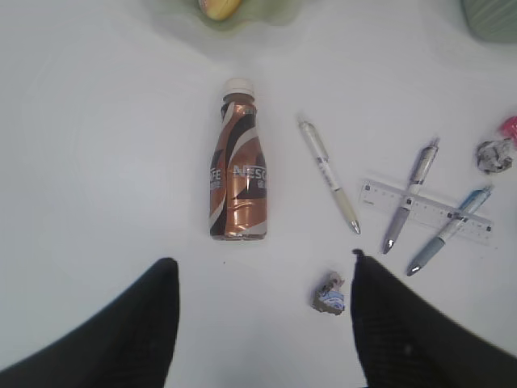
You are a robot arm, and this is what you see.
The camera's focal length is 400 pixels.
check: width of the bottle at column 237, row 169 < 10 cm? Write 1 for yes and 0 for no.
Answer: 1
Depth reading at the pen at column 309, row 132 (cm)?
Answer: 44.0 cm
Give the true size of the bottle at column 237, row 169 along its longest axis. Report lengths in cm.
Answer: 16.3 cm
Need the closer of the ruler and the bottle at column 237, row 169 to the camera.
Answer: the bottle
